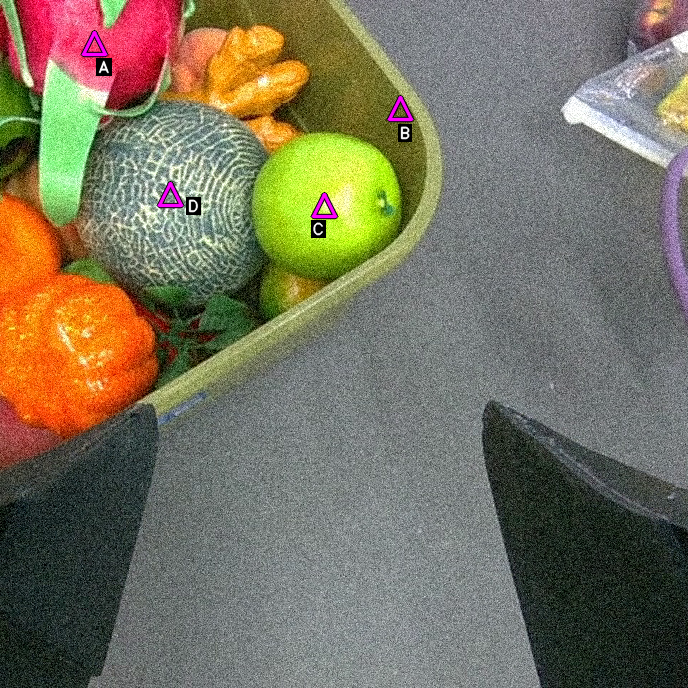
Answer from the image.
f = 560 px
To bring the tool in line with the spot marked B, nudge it right.
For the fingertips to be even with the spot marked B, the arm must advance 0.209 meters.
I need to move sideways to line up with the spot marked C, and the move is 0.003 meters to the right.
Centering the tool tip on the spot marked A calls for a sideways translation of 0.110 meters to the left.
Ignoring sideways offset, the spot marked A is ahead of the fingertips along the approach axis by 0.202 meters.
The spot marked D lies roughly 0.180 meters from the fingertips.
